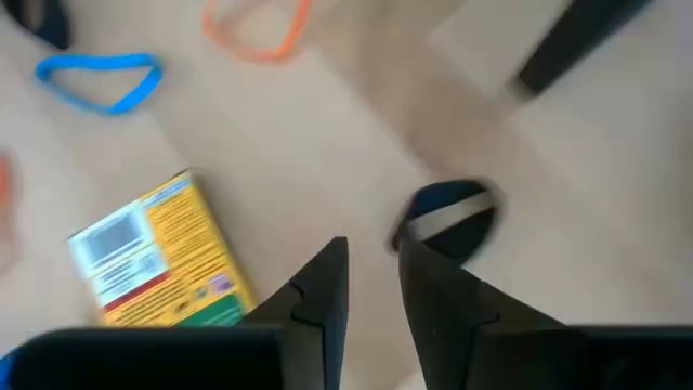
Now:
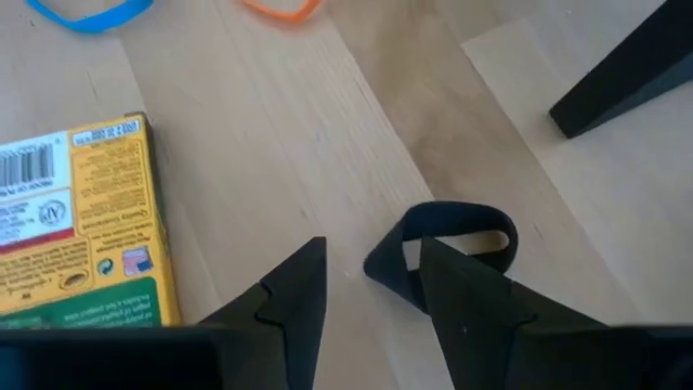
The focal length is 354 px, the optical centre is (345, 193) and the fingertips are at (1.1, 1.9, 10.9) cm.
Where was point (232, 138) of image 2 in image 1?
[261, 168]
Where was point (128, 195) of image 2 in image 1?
[198, 237]
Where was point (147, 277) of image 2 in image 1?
[231, 294]
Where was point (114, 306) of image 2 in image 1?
[215, 319]
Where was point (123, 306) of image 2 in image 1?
[222, 317]
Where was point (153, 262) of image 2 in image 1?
[233, 282]
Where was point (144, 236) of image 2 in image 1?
[220, 264]
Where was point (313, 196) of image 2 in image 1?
[335, 198]
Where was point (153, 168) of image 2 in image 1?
[209, 210]
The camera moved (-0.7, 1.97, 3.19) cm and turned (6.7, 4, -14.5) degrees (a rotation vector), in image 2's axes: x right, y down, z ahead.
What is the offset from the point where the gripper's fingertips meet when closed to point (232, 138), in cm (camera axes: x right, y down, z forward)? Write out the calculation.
In image 1: (261, 168)
Lens distortion: small
Corrected for the turn = (261, 168) rotated by (-6.7, -4, 14.5) degrees = (239, 185)
Parallax in y = 185 - 138 = 47 px
Pixels from centre = 185 - 193 = -8 px
Depth = (focal length × move down - pixels from centre × move ahead) / parallax = (354 × 1.97 - (-8) × 3.19) / 47 = (697.38 - (-25.52)) / 47 = 722.9 / 47 = 15.4 cm
Right of the camera = (x - centre x) × depth / focal length = (232 - 345) × 15.4 / 354 = -4.9 cm
Down from the camera = (y - centre y) × depth / focal length = (138 - 193) × 15.4 / 354 = -2.4 cm
Offset = (right, down, depth) - fingertips = (-4.9, -2.4, 15.4) - (1.1, 1.9, 10.9) = (-6.0, -4.3, 4.5) cm
Between the fingers? no
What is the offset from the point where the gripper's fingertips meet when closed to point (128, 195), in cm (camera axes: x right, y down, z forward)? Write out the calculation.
In image 1: (198, 237)
Lens distortion: small
Corrected for the turn = (198, 237) rotated by (-6.7, -4, 14.5) degrees = (154, 238)
Parallax in y = 238 - 195 = 43 px
Pixels from centre = 238 - 193 = 45 px
Depth = (focal length × move down - pixels from centre × move ahead) / parallax = (354 × 1.97 - 45 × 3.19) / 43 = (697.38 - 143.55) / 43 = 553.83 / 43 = 12.9 cm
Right of the camera = (x - centre x) × depth / focal length = (128 - 345) × 12.9 / 354 = -7.9 cm
Down from the camera = (y - centre y) × depth / focal length = (195 - 193) × 12.9 / 354 = 0.1 cm
Offset = (right, down, depth) - fingertips = (-7.9, 0.1, 12.9) - (1.1, 1.9, 10.9) = (-9.0, -1.8, 2.0) cm
Between the fingers? no
